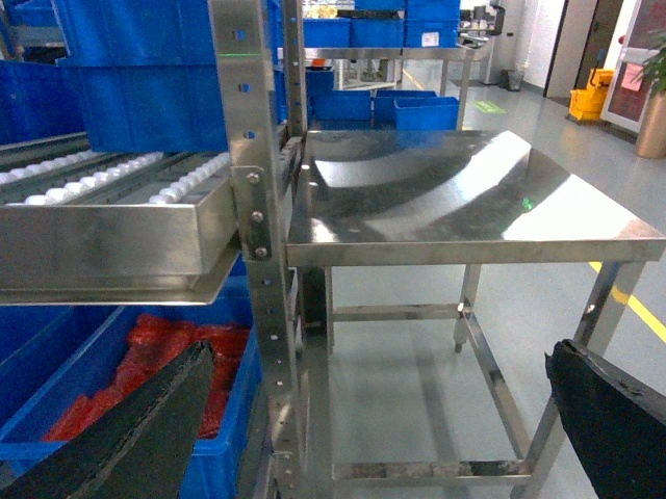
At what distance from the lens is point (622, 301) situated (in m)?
0.643

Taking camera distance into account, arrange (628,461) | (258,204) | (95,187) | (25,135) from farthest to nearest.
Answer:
(25,135), (95,187), (258,204), (628,461)

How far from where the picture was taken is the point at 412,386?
54.40 inches

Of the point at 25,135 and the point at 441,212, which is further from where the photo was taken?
the point at 25,135

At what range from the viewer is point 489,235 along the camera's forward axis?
0.601m

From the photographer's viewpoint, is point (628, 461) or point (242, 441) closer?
point (628, 461)

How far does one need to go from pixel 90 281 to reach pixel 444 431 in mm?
1112

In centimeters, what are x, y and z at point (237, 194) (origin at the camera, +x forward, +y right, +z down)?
(48.2, -11.8, -7.4)

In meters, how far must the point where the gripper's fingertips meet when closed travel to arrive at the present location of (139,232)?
0.327

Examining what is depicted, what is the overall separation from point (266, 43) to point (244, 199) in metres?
0.168

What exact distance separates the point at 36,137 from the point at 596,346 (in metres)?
1.158

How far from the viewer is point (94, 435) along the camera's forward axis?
0.068 metres

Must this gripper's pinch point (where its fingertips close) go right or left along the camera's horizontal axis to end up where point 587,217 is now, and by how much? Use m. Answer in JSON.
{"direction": "right", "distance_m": 0.373}

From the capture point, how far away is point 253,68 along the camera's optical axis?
16.67 inches

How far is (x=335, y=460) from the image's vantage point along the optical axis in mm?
1154

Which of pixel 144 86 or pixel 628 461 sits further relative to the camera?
pixel 144 86

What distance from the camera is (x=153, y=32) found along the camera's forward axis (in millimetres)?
731

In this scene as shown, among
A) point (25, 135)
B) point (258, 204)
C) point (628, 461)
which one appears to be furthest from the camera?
point (25, 135)

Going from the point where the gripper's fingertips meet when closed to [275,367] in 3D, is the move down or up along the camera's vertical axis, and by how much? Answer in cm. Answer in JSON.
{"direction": "down", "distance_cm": 14.4}

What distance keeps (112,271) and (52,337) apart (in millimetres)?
728

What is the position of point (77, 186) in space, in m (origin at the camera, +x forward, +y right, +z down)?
(0.551, -0.348, -0.096)

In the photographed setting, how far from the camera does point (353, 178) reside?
806mm

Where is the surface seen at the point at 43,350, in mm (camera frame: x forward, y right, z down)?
(903, -643, 200)

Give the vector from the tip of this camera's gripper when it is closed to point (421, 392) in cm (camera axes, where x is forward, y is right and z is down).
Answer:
(125.7, 25.7, 41.2)

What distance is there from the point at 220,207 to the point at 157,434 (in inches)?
15.25

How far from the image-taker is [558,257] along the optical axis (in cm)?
58.8

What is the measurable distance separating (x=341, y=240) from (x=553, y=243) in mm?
295
